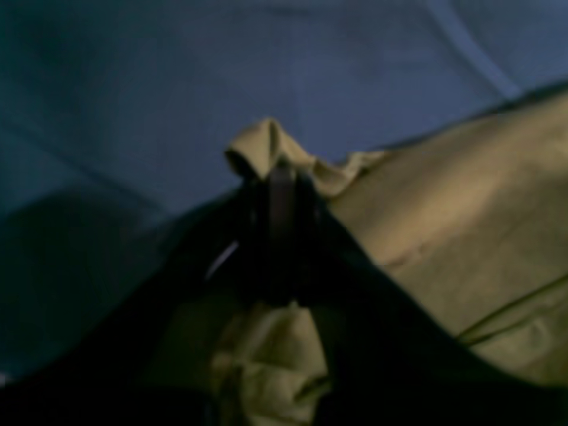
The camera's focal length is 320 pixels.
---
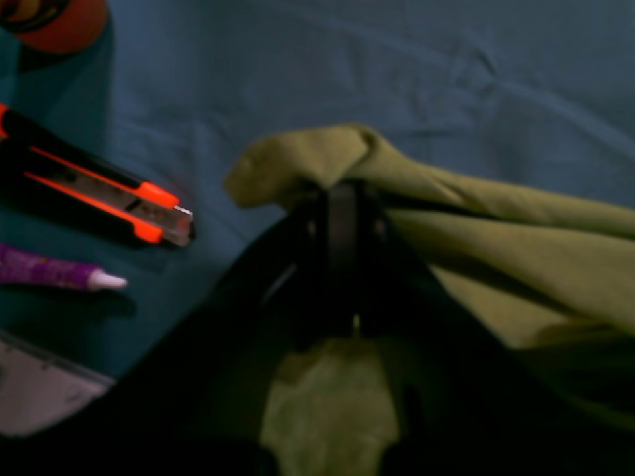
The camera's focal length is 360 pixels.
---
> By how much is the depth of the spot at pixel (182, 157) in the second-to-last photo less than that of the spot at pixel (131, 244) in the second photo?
0.065 metres
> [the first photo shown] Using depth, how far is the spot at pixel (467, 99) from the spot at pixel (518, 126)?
0.035 metres
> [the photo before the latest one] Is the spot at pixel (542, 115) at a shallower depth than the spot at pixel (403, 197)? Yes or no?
No
